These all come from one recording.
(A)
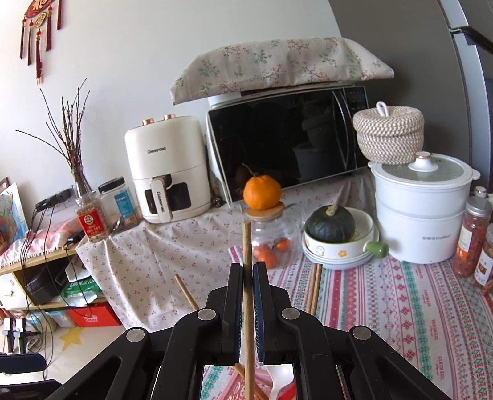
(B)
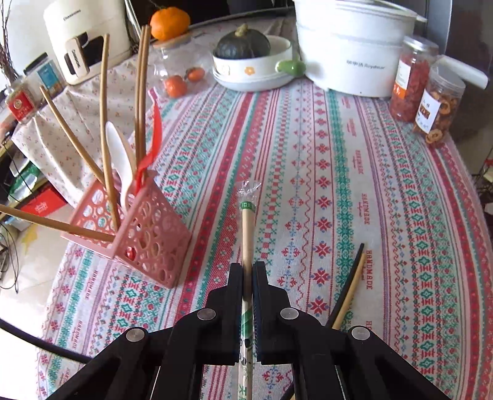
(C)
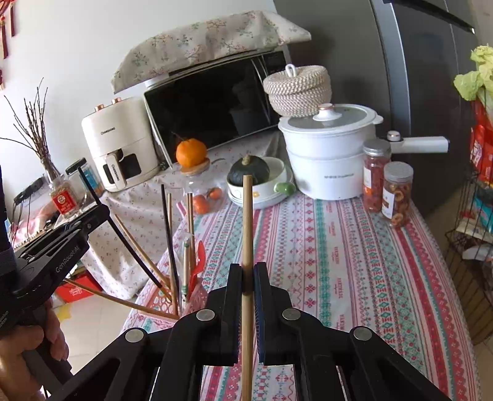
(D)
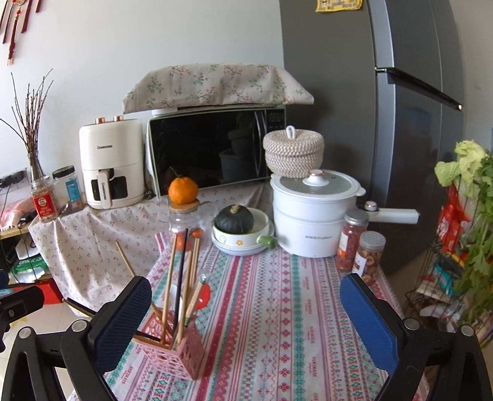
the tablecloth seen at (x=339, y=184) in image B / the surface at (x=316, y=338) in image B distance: 22.2 centimeters
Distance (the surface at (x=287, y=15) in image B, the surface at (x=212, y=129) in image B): 46.9 centimeters
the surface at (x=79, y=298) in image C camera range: 86.3 centimeters
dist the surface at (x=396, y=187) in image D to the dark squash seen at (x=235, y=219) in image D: 53.0 centimeters
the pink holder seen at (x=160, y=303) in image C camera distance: 30.9 centimeters
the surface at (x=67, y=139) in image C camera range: 75.8 centimeters
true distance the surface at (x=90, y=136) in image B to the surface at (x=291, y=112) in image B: 59.9 centimeters
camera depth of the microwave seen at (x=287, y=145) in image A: 56.9 centimeters
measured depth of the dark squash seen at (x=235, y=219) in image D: 58.7 centimeters
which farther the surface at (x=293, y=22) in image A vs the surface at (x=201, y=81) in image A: The surface at (x=293, y=22) in image A
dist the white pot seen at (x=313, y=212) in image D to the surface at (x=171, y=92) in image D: 49.4 centimeters
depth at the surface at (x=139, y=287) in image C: 74.9 centimeters
